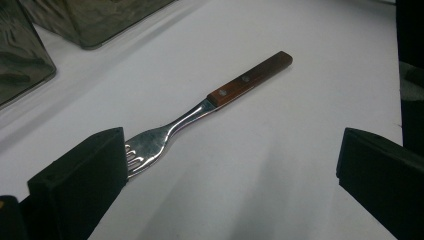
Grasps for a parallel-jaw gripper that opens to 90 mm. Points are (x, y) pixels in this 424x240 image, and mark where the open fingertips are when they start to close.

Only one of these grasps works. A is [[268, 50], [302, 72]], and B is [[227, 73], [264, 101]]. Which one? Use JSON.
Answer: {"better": "B", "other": "off_balance"}

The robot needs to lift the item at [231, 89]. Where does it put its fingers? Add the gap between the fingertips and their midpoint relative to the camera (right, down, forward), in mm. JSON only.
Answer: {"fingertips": [[235, 71], [267, 95]], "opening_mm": 38, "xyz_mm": [33, -32, 187]}

